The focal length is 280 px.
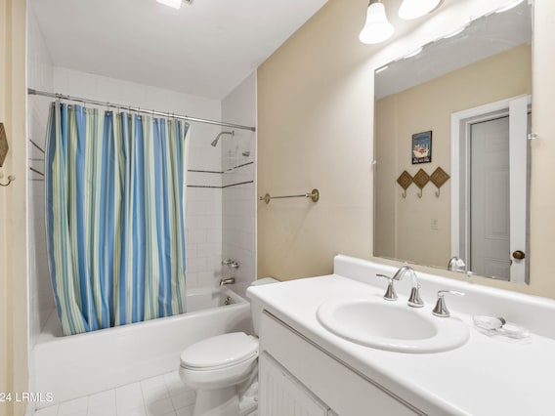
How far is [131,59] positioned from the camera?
2.16 meters

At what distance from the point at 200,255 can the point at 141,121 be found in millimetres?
1461

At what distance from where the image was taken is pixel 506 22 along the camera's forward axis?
0.83 m

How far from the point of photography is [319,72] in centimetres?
160

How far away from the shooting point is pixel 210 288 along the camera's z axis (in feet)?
9.18

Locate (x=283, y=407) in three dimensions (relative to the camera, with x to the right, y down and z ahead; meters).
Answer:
(0.02, 0.66, 0.91)

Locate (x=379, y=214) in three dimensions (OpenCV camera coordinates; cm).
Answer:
(46, 3, 123)

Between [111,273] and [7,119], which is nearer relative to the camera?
[7,119]

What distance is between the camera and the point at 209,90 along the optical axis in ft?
8.96

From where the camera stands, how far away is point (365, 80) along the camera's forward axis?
4.26ft

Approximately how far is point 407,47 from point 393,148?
41 centimetres

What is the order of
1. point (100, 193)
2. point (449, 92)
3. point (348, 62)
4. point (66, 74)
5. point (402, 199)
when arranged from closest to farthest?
point (449, 92) → point (402, 199) → point (348, 62) → point (100, 193) → point (66, 74)

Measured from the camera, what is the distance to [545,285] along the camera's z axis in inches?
29.3

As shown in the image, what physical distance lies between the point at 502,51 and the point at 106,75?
277cm

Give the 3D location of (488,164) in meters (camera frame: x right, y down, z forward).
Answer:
(0.68, -0.14, 0.87)

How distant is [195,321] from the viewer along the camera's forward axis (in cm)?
193

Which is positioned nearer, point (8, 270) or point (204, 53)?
point (8, 270)

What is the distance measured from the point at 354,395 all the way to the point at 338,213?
919mm

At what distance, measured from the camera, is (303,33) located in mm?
1729

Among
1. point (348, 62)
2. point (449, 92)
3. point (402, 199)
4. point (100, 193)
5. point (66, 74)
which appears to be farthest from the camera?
point (66, 74)

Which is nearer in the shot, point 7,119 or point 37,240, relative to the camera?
point 7,119

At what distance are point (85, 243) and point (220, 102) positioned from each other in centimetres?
197

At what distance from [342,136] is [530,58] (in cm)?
77
